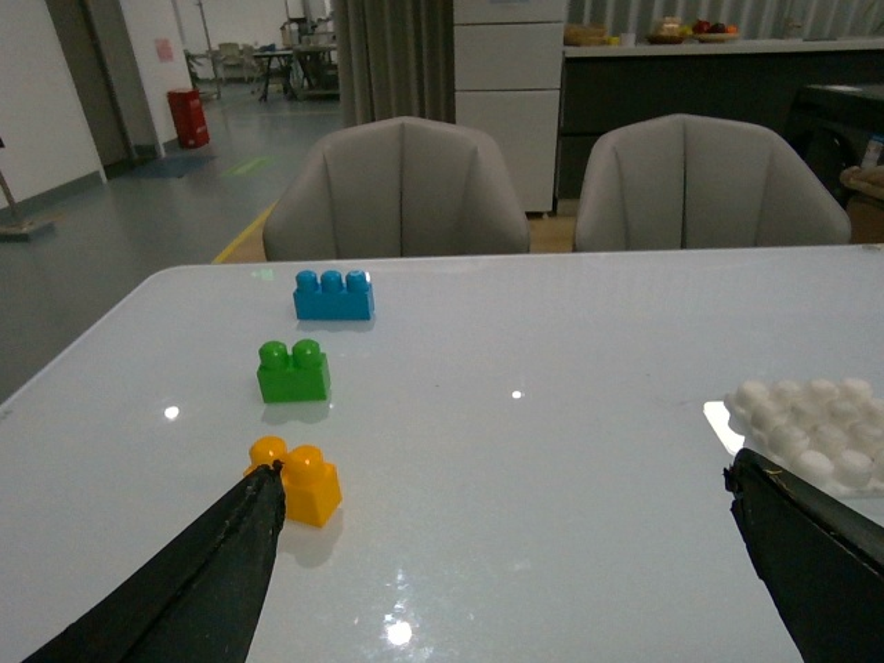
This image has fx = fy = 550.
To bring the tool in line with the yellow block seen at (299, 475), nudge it left.
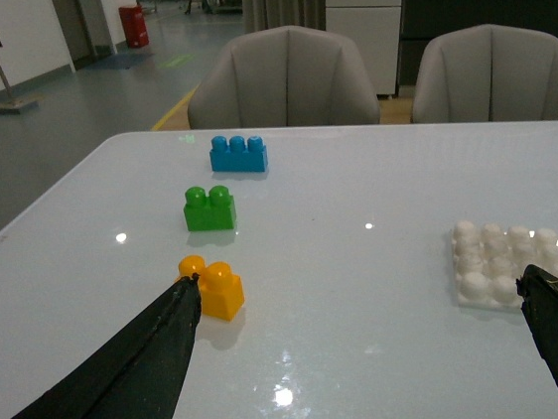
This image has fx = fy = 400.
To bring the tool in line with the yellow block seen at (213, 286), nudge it left.
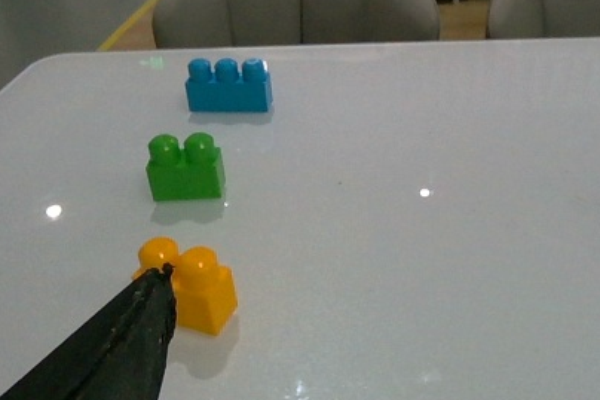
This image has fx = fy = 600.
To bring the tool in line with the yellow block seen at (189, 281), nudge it left.
